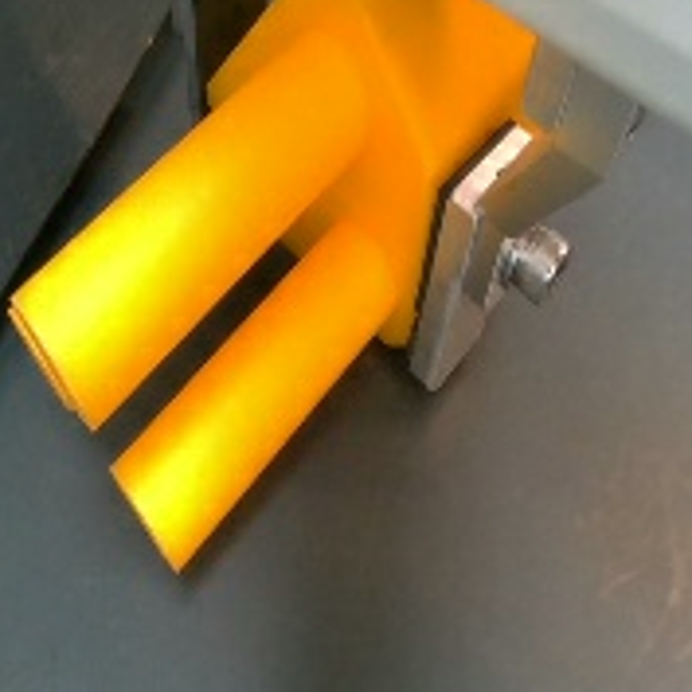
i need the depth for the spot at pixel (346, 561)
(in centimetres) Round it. 12 centimetres
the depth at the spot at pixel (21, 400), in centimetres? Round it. 14 centimetres
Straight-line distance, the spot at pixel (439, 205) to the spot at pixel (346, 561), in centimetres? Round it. 5 centimetres
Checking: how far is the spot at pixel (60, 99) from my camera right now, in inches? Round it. 6 inches
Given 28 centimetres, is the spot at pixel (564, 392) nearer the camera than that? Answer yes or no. yes
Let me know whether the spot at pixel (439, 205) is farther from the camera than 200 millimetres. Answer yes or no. no
